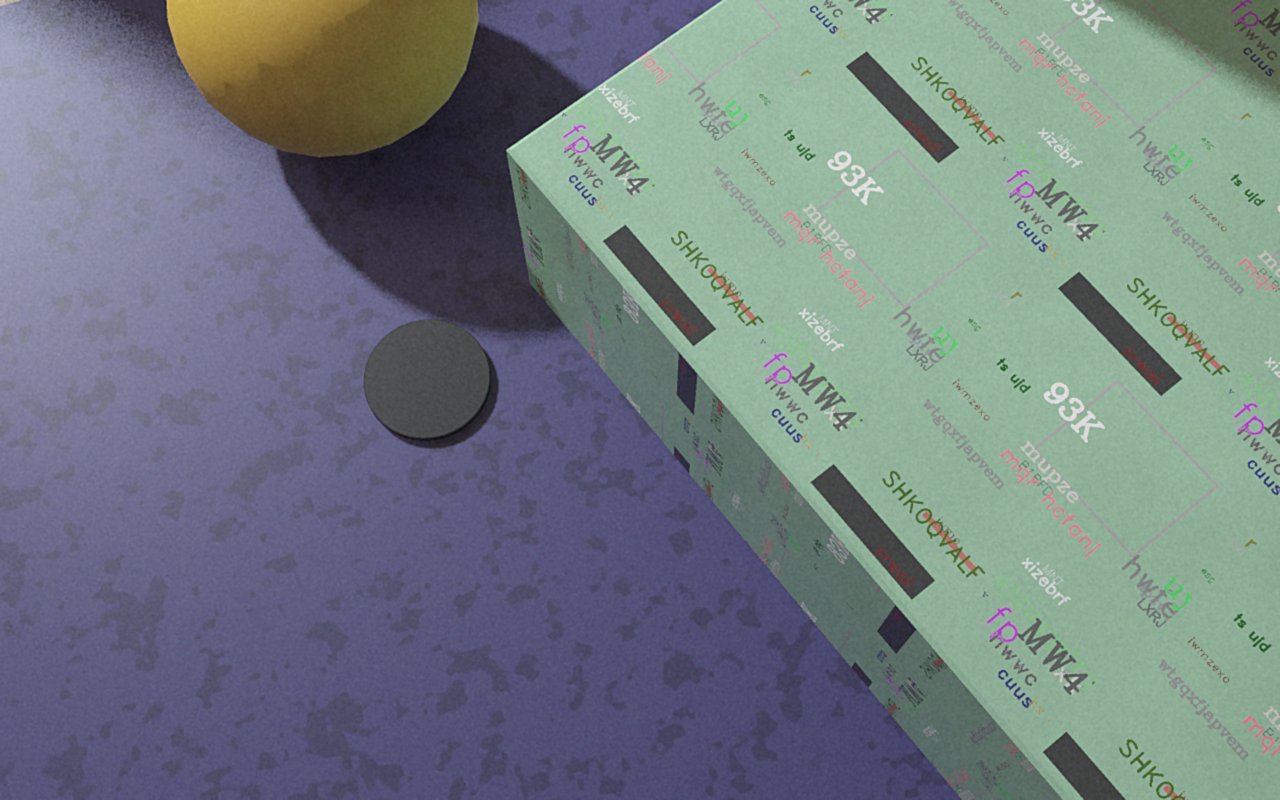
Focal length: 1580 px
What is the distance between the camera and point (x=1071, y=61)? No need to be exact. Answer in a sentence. The camera depth at point (x=1071, y=61) is 27 cm.
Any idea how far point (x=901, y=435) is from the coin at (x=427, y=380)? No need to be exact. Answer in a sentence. The Euclidean distance from point (x=901, y=435) to the coin at (x=427, y=380) measures 11 cm.
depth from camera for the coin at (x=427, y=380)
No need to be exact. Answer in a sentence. Relative to the camera, the coin at (x=427, y=380) sits at a depth of 31 cm.
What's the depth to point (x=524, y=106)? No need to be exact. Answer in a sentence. In this image, the depth of point (x=524, y=106) is roughly 34 cm.
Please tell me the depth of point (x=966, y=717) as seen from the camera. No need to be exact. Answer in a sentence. The distance between the lens and point (x=966, y=717) is 25 cm.
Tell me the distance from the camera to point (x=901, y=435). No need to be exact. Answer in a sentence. From where the picture was taken, point (x=901, y=435) is about 25 cm away.
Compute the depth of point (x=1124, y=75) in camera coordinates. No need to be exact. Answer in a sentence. The camera depth at point (x=1124, y=75) is 27 cm.
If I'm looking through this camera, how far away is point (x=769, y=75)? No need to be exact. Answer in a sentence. From the lens, point (x=769, y=75) is about 27 cm away.
